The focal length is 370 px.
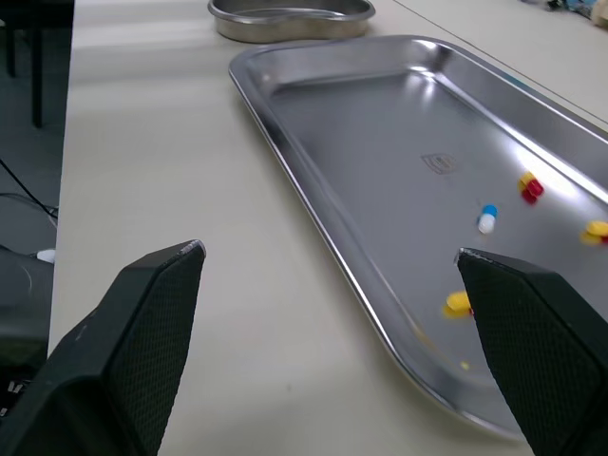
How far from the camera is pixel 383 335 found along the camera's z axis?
0.132 meters

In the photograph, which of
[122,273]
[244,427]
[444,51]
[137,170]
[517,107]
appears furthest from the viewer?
[444,51]

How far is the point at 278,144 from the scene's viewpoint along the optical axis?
0.213m

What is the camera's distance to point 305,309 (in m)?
0.172

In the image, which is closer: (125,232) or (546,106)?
(125,232)

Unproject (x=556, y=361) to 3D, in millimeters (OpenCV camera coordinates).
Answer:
(45, 23, 65)

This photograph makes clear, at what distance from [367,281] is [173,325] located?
8.7 cm

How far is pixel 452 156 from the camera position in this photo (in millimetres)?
261

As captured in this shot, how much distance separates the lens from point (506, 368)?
7.9cm

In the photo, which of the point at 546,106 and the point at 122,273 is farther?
the point at 546,106

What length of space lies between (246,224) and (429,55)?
27.2cm

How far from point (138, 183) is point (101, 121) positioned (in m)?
0.086

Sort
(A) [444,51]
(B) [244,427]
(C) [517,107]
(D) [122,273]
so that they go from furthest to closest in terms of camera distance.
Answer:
(A) [444,51] → (C) [517,107] → (B) [244,427] → (D) [122,273]

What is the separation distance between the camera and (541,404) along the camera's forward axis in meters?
0.068

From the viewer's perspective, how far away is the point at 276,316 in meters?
0.169

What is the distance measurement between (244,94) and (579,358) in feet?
0.782

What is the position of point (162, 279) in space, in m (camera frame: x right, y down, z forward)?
(-0.028, 0.010, 0.074)

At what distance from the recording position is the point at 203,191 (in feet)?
0.741

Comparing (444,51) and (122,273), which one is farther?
(444,51)

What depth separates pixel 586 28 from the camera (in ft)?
1.629

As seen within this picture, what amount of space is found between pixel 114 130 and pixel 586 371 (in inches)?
11.53

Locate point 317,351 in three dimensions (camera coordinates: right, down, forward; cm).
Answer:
(0.6, 5.1, 15.5)

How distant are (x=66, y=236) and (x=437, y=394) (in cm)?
19.3
